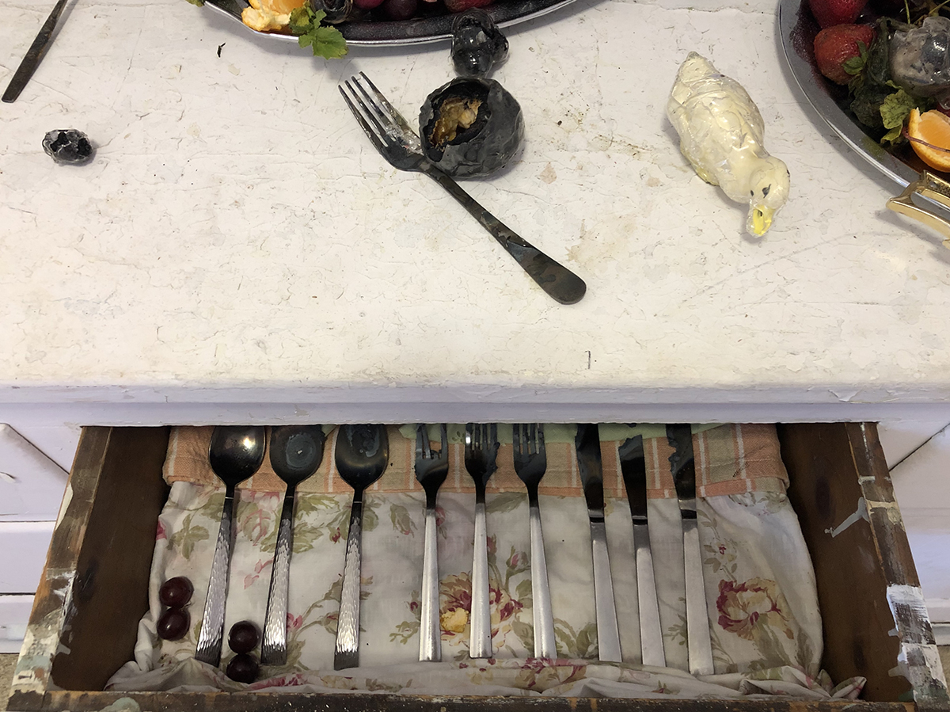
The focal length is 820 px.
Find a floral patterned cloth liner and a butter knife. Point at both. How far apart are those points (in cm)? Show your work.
Floral patterned cloth liner: at (391, 579), depth ≈ 57.7 cm
Butter knife: at (690, 550), depth ≈ 57.1 cm
Offset in the image plane ≈ 20.9 cm
Depth offset = 57.7 - 57.1 = 0.6 cm
Total distance = √(offset in the image plane² + depth offset²) = √(20.9² + 0.6²) = 20.9 cm
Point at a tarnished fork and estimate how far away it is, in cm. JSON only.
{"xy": [415, 160], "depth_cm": 53.3}
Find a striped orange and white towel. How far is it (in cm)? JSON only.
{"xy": [711, 452], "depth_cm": 60.1}
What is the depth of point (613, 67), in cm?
57.5
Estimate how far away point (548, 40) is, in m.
0.589
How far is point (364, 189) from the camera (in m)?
0.530
